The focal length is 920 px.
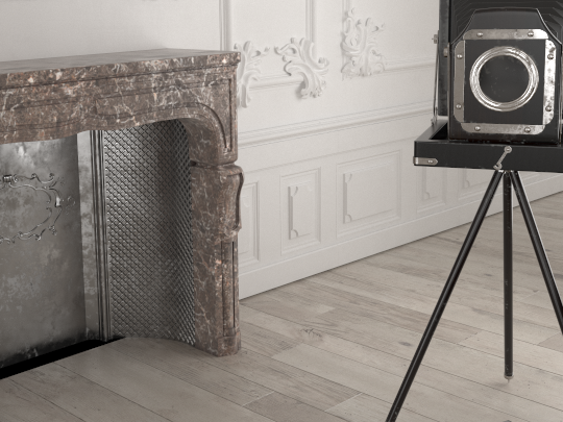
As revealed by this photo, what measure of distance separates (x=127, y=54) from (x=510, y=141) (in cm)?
156

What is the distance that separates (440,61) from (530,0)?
1.25ft

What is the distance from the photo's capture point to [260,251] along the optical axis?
4556mm

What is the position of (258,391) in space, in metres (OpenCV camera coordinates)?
(-0.09, 0.67, 3.51)

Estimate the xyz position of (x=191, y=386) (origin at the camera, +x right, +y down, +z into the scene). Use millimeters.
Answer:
(-346, 665, 3549)

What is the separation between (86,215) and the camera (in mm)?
3871

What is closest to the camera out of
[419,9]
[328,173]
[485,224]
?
[328,173]

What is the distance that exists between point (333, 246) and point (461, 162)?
85.4 inches

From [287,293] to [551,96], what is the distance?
7.08 ft

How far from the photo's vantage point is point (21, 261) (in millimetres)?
3682

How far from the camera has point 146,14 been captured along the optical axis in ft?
12.5

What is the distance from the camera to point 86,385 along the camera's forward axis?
3.54 metres

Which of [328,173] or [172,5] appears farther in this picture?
[328,173]

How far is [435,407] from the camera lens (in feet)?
11.2

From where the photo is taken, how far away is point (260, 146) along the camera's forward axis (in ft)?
14.5

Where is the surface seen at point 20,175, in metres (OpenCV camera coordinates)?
(-1.04, -0.14, 3.61)

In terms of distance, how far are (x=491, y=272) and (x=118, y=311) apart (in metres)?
2.03

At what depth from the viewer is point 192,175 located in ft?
12.2

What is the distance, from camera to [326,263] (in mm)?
4940

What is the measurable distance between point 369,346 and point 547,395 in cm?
75

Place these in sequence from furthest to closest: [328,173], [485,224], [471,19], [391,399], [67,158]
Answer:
[485,224] > [328,173] > [67,158] > [391,399] > [471,19]

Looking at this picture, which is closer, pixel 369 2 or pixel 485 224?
pixel 369 2

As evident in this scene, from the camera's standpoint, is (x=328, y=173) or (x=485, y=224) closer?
(x=328, y=173)
